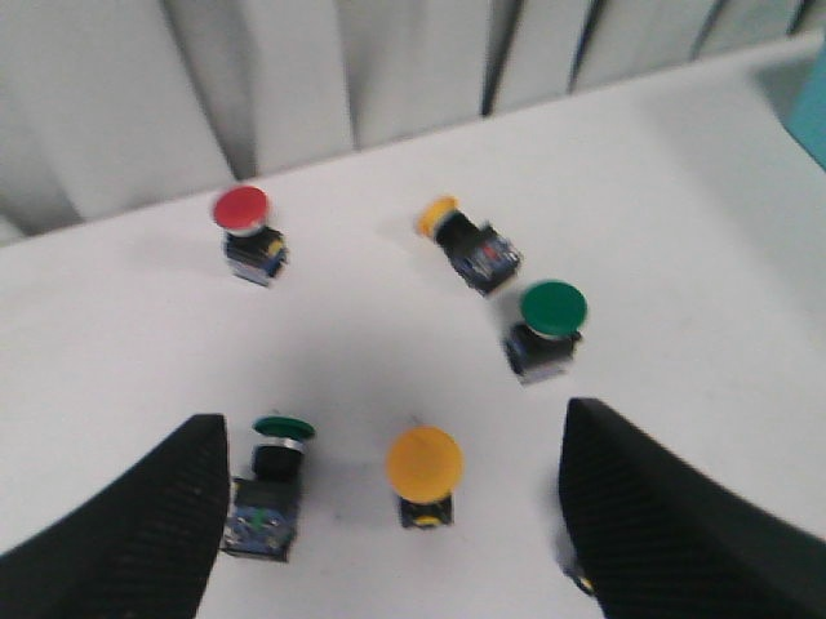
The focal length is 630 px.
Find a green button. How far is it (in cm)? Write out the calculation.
Position in the image: (555, 308)
Opposite edges: (520, 308), (586, 308)
Apparent size = 586 - 520 = 66 px
True size: about 3.7 cm
Depth = focal length * true size / apparent size = 630 * 3.7 / 66 = 35.3 cm
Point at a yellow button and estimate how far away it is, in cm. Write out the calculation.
Position in the image: (422, 464)
Opposite edges: (386, 465), (462, 465)
Apparent size = 462 - 386 = 76 px
True size: about 3.7 cm
Depth = focal length * true size / apparent size = 630 * 3.7 / 76 = 30.7 cm
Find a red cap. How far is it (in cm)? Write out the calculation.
Position in the image: (241, 206)
Opposite edges: (213, 208), (267, 208)
Apparent size = 267 - 213 = 54 px
True size: about 3.6 cm
Depth = focal length * true size / apparent size = 630 * 3.6 / 54 = 42.0 cm
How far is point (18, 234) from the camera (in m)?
0.513
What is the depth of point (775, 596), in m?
0.061
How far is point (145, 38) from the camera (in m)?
0.403
